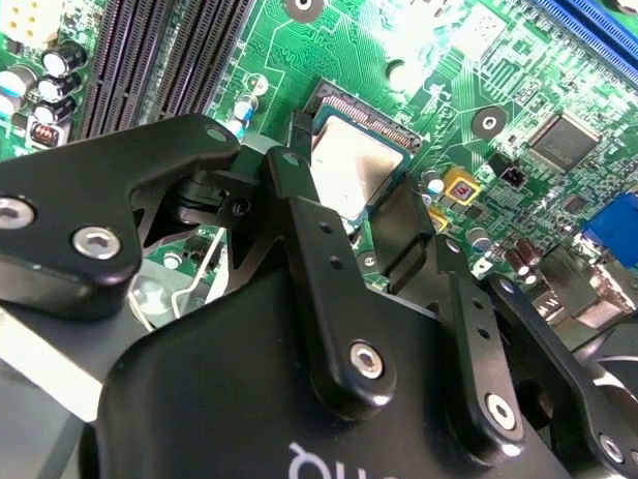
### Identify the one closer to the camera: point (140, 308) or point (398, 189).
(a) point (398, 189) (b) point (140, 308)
a

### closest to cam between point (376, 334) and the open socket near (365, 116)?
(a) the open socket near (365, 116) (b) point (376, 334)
b

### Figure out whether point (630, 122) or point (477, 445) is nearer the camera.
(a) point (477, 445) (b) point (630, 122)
a

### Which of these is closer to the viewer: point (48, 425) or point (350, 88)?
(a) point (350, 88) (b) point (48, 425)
a

